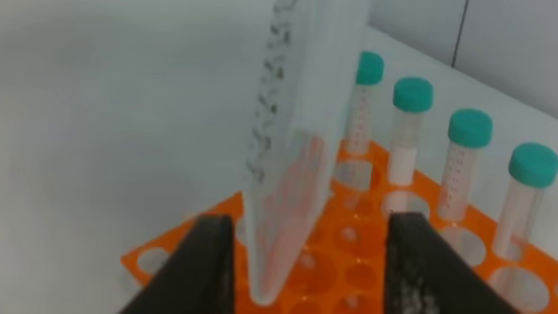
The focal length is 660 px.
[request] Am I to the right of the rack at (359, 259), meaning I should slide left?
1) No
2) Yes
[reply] 1
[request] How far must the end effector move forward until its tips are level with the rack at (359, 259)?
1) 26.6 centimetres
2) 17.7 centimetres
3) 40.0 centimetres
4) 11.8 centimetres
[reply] 2
